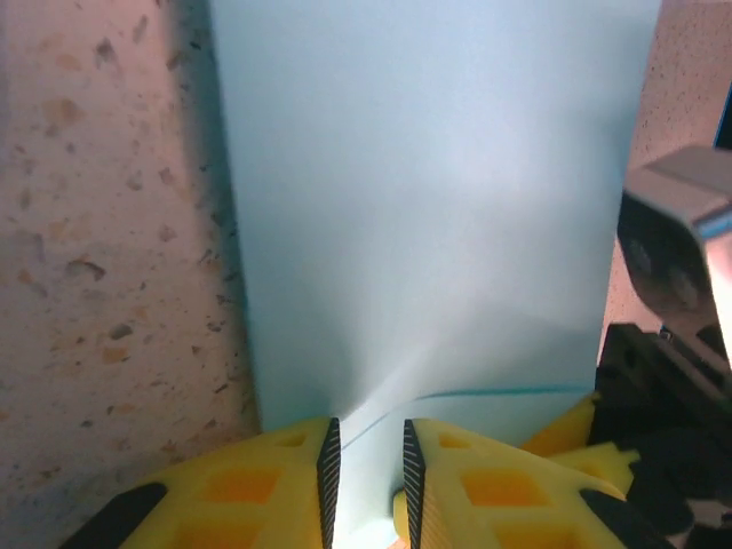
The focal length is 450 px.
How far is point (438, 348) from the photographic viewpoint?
0.377ft

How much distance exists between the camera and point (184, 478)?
2.51 inches

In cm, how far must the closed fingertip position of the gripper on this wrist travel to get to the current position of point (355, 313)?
2.6

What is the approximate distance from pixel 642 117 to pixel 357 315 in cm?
20.5

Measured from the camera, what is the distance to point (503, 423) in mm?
130

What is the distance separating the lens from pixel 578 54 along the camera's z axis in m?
0.105

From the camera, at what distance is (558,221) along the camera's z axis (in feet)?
0.387

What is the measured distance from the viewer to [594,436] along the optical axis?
0.429 feet

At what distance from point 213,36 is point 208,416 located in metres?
0.062

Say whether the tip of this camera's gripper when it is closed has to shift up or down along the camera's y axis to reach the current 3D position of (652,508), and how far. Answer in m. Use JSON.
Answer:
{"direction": "down", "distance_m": 0.017}

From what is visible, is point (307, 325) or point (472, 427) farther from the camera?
point (472, 427)

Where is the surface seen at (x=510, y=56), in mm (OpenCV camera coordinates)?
(32, -47, 96)

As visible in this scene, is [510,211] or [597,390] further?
[597,390]

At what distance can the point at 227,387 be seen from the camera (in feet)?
0.263

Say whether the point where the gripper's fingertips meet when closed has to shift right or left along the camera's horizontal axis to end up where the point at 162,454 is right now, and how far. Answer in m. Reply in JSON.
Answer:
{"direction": "left", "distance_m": 0.036}

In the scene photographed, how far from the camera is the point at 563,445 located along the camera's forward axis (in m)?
0.131

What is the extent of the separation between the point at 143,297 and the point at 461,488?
0.053 m

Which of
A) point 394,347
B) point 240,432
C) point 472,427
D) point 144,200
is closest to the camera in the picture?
point 144,200

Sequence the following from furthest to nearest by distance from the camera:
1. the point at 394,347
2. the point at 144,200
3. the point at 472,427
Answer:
the point at 472,427 > the point at 394,347 > the point at 144,200

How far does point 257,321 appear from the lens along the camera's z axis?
81mm

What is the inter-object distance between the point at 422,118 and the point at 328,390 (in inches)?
2.39

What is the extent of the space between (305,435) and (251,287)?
0.092ft

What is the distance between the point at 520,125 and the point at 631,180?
0.038 metres

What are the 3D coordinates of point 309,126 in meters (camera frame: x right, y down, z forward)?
(-0.010, -0.025, 0.076)

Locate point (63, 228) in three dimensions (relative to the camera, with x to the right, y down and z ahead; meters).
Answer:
(-0.038, -0.006, 0.055)

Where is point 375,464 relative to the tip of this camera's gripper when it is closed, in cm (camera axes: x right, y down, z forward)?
(0.1, 1.6, 2.4)

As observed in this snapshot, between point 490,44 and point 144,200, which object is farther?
point 490,44
